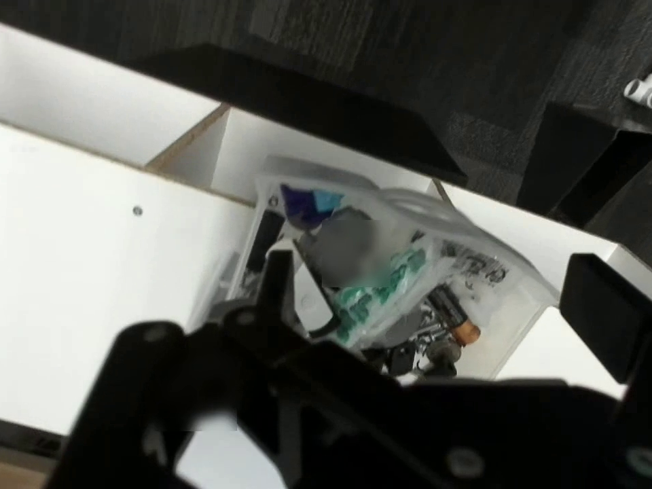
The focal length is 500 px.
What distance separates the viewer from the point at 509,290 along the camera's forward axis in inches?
11.12

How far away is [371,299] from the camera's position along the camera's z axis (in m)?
0.267

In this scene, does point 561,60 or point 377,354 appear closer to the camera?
point 377,354

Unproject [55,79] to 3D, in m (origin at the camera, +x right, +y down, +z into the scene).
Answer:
(-0.361, -0.220, 0.673)

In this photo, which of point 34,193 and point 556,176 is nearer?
point 34,193

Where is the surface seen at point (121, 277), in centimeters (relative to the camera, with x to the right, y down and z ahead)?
(-17.4, 2.8, 42.8)

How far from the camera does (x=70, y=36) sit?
1.133 meters

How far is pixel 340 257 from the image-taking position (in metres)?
0.273

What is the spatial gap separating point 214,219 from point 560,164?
3.007 feet

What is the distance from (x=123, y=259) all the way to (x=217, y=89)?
1.358 ft

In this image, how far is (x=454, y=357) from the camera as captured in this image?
0.314m

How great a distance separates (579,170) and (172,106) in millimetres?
786

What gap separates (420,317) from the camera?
0.977 feet

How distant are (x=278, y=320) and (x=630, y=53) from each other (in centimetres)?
129.8

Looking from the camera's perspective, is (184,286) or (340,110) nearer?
(184,286)

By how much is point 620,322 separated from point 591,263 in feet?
0.072

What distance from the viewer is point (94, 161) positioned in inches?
15.25

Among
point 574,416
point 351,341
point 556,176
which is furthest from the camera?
point 556,176

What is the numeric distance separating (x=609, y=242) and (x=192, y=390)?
2.590 feet

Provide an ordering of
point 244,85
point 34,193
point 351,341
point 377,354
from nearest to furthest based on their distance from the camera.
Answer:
point 351,341 < point 377,354 < point 34,193 < point 244,85

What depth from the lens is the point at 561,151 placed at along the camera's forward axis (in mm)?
1078

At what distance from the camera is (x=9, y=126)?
37.9cm

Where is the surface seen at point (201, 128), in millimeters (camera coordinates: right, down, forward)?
(-135, -126, 544)
